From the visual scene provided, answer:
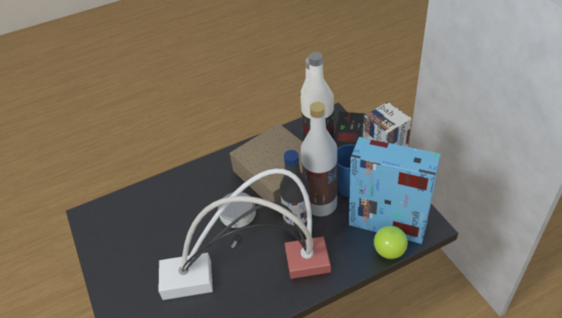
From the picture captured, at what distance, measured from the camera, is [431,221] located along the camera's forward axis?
1208mm

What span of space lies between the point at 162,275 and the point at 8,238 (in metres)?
1.257

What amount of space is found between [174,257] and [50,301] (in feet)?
3.044

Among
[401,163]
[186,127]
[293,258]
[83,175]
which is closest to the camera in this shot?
[401,163]

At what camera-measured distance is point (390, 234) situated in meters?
1.117

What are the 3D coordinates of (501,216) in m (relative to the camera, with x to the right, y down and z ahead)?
(0.614, 0.160, 1.502)

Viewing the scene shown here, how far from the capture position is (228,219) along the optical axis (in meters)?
1.215

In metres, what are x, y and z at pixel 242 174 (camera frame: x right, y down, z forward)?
(-0.095, 0.038, 1.319)

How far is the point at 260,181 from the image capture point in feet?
4.069

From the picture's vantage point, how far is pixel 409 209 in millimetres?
1101

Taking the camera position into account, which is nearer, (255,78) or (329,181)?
(329,181)

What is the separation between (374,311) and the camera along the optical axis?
5.767ft

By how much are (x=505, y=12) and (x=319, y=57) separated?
43.4 centimetres

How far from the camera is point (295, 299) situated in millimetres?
1102

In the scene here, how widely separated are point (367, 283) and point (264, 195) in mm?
314

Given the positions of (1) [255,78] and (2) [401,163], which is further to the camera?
(1) [255,78]

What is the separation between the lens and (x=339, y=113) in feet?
4.477
